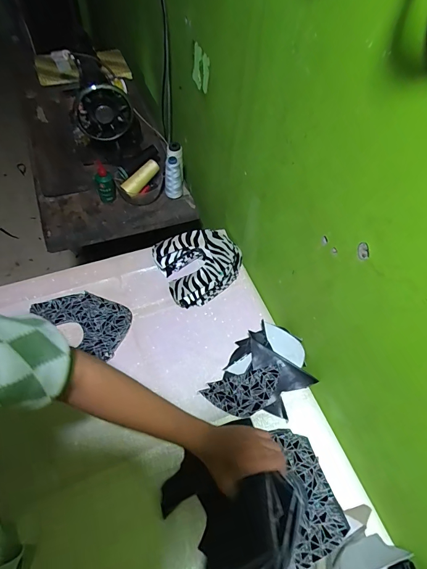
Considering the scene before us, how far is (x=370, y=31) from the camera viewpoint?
0.35 m

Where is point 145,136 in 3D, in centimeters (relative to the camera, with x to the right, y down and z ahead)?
(-20.7, -44.9, 104.9)

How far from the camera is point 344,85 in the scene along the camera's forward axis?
15.55 inches

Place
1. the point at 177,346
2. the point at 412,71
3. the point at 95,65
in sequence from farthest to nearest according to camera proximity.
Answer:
1. the point at 95,65
2. the point at 177,346
3. the point at 412,71

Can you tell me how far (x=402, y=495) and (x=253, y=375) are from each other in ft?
0.94

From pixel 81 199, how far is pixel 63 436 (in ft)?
2.00

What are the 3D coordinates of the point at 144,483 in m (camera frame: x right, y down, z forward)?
(-0.116, 0.332, 0.575)

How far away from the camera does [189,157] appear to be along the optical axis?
1.21 m

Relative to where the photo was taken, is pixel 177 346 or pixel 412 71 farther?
pixel 177 346

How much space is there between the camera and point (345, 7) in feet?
1.20

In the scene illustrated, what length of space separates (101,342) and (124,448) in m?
0.20

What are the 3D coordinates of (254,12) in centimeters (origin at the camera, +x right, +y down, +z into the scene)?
(6.6, -43.6, 55.4)

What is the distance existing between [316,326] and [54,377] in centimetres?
43.0

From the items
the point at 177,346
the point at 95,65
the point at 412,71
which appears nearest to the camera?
the point at 412,71

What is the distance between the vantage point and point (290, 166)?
1.755 feet

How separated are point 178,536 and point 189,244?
0.54 m

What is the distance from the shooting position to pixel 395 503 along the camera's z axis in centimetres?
52.7

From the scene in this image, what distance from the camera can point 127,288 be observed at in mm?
771

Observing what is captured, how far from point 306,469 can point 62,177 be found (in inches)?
37.93

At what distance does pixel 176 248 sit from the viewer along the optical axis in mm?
773

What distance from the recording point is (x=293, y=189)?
0.55 metres

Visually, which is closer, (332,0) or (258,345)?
(332,0)

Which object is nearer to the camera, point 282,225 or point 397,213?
point 397,213
